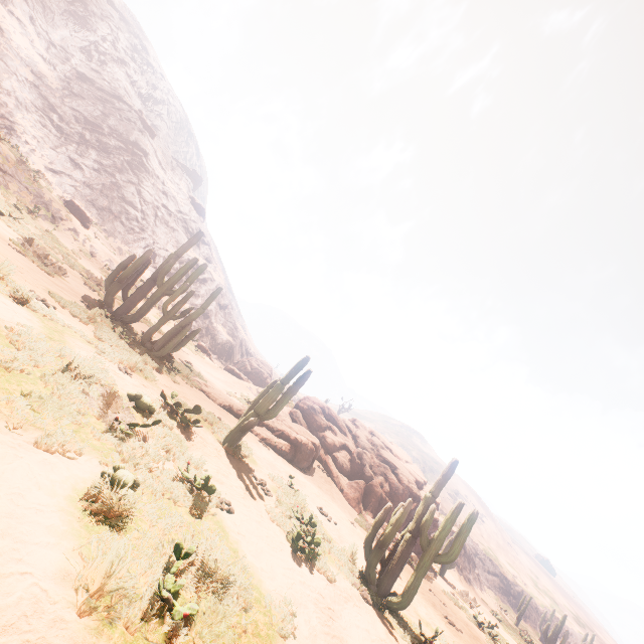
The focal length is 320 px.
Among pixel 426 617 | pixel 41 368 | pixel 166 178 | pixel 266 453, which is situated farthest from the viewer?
pixel 166 178

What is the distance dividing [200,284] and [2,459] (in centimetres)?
4594

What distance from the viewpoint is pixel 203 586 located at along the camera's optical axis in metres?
3.46

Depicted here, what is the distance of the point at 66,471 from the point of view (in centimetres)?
359

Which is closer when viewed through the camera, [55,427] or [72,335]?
[55,427]

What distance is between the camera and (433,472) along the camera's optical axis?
233 feet

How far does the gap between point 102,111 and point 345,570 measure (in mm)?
61651

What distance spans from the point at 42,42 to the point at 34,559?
232 feet

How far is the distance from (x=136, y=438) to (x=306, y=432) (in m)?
12.5

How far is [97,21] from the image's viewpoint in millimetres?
56875

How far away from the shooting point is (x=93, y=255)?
23906 millimetres

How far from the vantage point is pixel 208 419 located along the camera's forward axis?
10.1 m

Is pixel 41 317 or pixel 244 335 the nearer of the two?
pixel 41 317

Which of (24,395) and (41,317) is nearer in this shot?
(24,395)

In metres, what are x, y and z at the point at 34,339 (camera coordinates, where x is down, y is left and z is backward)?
(0.31, 4.98, -5.58)

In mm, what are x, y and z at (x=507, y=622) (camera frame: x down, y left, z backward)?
(25565, -15801, -27406)

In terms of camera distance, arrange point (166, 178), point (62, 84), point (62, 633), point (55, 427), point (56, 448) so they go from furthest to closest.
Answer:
point (166, 178) > point (62, 84) > point (55, 427) > point (56, 448) > point (62, 633)

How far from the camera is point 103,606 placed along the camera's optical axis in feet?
8.36

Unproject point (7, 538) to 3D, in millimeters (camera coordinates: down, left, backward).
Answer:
(1661, 2409, -2467)

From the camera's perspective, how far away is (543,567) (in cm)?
7731

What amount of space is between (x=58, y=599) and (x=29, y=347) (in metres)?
4.22

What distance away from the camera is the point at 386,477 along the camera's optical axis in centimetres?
1956

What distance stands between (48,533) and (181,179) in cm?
6983
